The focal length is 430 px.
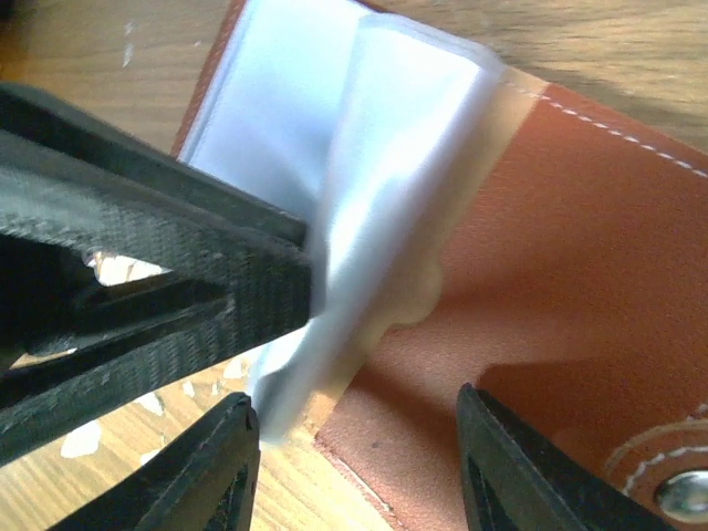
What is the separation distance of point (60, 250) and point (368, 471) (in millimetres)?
94

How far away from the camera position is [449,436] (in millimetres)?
102

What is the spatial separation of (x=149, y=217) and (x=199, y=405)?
3.97 inches

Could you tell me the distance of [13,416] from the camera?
70 mm

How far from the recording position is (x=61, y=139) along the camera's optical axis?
0.302 feet

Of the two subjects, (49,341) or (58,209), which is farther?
(49,341)

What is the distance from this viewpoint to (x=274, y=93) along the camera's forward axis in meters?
0.131

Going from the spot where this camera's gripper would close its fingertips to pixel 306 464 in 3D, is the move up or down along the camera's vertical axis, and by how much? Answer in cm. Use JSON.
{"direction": "down", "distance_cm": 2.4}

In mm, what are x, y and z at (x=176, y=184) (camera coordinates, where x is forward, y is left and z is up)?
(97, 40, 19)

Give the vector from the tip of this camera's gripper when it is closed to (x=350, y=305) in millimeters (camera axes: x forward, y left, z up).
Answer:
(15, 2, 23)

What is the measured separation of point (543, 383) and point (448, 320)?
0.024 metres

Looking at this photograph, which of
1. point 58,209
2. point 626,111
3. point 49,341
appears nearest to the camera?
point 58,209

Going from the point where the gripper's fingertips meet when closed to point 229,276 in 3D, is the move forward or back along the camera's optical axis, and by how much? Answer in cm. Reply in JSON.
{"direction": "back", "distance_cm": 1.9}

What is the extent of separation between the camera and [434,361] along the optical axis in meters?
0.104

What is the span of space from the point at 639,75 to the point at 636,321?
47 mm

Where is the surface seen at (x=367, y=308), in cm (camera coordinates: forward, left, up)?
(11.4, -0.3, -1.1)

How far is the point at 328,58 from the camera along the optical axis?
4.74 inches

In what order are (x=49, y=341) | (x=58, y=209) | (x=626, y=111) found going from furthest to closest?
(x=49, y=341) → (x=626, y=111) → (x=58, y=209)

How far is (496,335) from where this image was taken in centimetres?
9.7

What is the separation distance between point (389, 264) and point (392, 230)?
0.033ft

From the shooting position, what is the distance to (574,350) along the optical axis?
0.088m

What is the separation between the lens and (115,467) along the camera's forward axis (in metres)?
0.177

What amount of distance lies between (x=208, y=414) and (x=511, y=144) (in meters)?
0.084

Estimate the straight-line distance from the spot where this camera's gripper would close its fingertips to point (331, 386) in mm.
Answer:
26

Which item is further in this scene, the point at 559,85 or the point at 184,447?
the point at 559,85

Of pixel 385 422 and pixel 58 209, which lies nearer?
pixel 58 209

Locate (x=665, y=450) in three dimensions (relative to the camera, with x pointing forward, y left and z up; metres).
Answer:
(0.080, -0.058, -0.034)
